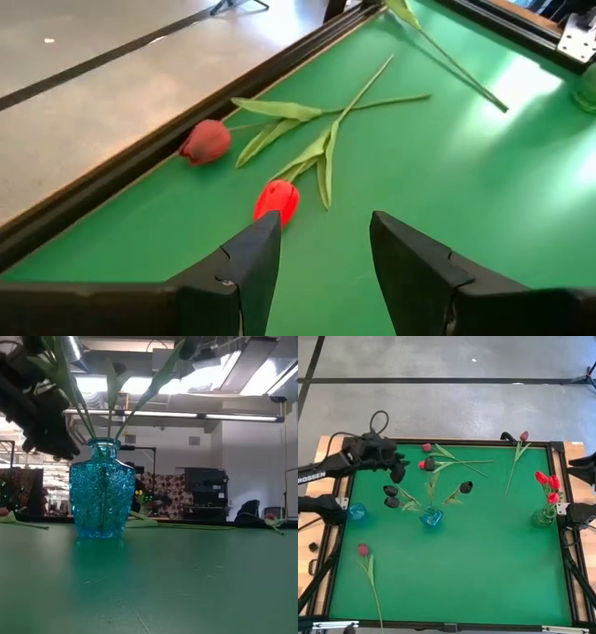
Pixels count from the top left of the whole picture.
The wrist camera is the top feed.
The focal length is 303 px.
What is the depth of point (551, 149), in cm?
38.1
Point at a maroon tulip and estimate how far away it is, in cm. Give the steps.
Position in the image: (205, 141)
Opposite edges: (190, 163), (224, 124)
Size in pixels = sqrt((224 - 190)**2 + (163 - 124)**2) = 52 px
True size ~ 4.6 cm
Depth = focal length * true size / size in pixels = 303 * 4.6 / 52 = 26.8 cm
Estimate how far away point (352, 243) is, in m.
0.27
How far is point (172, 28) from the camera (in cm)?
170.3
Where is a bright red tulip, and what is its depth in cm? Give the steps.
Position in the image: (278, 202)
Opposite edges: (258, 196), (296, 209)
Size in pixels = sqrt((296 - 258)**2 + (209 - 196)**2) = 40 px
True size ~ 3.3 cm
Depth = focal length * true size / size in pixels = 303 * 3.3 / 40 = 25.0 cm
